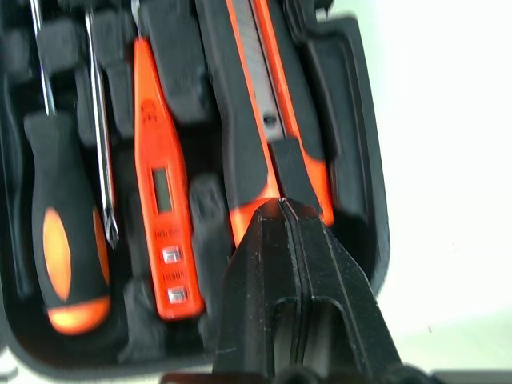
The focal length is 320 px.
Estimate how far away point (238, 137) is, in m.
0.108
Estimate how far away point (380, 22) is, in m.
0.126
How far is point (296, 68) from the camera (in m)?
0.116
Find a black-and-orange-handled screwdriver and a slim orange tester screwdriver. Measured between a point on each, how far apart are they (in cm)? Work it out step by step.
Black-and-orange-handled screwdriver: at (62, 241), depth ≈ 10.5 cm
Slim orange tester screwdriver: at (159, 201), depth ≈ 10.9 cm
Gap in the image plane ≈ 3.4 cm
Depth gap = 10.9 - 10.5 = 0.4 cm
Straight-line distance = √(gap in the image plane² + depth gap²) = √(3.4² + 0.4²) = 3.4 cm
